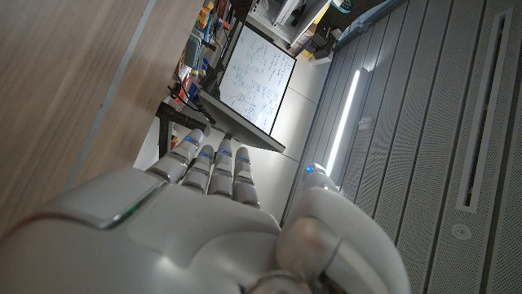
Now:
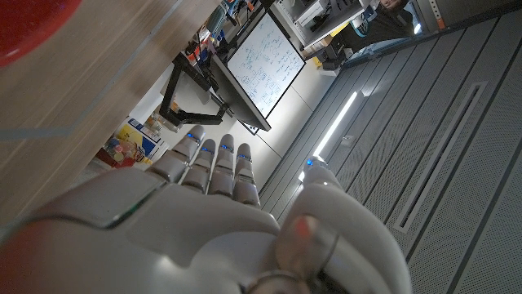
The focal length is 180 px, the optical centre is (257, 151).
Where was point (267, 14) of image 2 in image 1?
[244, 26]
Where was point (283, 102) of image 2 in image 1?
[285, 105]
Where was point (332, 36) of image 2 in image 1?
[316, 23]
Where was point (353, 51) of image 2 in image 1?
[341, 30]
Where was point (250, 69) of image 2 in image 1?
[243, 85]
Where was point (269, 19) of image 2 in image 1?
[248, 30]
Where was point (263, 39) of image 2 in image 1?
[248, 52]
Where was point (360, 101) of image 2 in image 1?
[365, 78]
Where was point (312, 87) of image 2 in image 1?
[310, 81]
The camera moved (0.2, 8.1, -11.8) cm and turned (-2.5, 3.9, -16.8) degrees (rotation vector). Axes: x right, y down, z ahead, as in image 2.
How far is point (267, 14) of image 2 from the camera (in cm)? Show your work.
In image 1: (244, 26)
Lens distortion: small, but non-square pixels can throw off triangulation
Depth ~ 209.6 cm
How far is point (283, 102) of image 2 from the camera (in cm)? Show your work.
In image 1: (285, 105)
Lens distortion: small
Corrected for the turn = (285, 105) rotated by (2.5, -3.9, 16.8) degrees = (286, 106)
Parallax in y = 106 - 102 = 4 px, too small to triangulate
Depth ~ 265.2 cm
